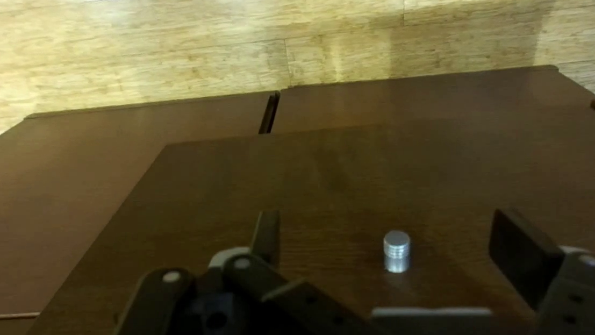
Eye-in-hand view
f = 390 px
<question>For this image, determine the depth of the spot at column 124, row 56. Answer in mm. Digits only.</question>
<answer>1085</answer>
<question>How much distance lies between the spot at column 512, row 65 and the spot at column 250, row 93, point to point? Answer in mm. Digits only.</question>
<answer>706</answer>
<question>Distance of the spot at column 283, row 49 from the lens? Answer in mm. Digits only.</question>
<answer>1046</answer>
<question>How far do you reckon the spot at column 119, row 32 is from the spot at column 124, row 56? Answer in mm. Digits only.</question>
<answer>61</answer>
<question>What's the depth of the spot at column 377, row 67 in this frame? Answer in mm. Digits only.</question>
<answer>1056</answer>
